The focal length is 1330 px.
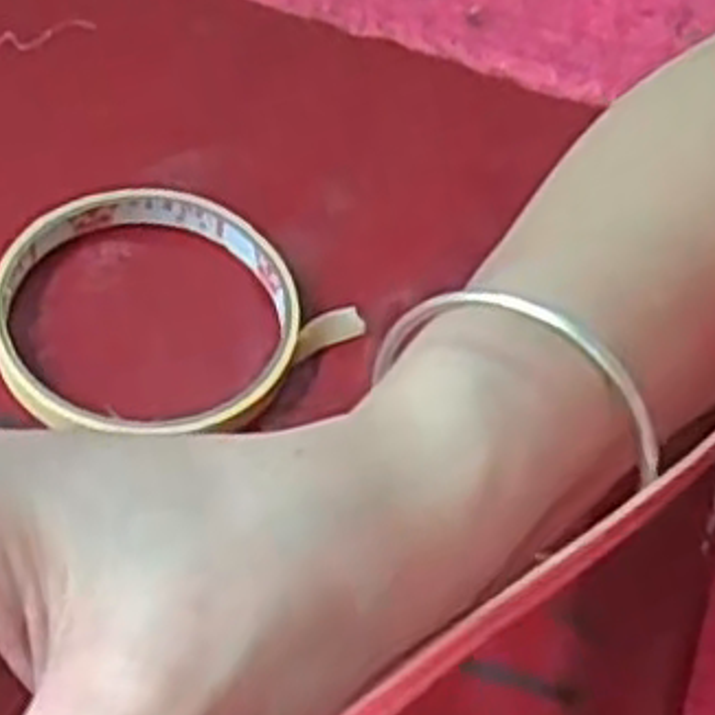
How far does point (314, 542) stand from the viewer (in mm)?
181

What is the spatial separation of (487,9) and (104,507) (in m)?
0.362

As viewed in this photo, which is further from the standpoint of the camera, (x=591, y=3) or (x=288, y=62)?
(x=591, y=3)

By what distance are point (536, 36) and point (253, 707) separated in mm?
367

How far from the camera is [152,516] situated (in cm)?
17.4

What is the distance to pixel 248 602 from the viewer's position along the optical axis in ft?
0.562

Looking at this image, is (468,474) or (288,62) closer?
(468,474)

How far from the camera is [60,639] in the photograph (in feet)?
0.549

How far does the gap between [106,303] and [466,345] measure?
0.168 metres

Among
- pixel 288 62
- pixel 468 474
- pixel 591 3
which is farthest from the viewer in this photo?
pixel 591 3

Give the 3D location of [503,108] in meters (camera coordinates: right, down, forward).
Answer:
(0.046, -0.080, 0.448)

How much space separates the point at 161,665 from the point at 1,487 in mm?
32

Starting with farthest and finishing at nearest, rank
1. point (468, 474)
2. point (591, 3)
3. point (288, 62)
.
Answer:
point (591, 3)
point (288, 62)
point (468, 474)

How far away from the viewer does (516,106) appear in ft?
1.470

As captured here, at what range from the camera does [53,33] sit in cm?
43.6

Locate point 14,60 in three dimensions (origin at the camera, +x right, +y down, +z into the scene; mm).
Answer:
(-111, -95, 429)

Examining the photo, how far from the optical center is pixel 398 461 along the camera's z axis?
0.649 ft

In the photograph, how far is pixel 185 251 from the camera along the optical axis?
386 millimetres

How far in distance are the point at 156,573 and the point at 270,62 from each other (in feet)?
0.981

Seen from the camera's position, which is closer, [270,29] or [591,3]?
[270,29]

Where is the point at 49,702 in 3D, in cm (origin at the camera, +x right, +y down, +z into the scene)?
(-3.9, 4.4, 16.4)

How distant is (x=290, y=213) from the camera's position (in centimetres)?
40.3
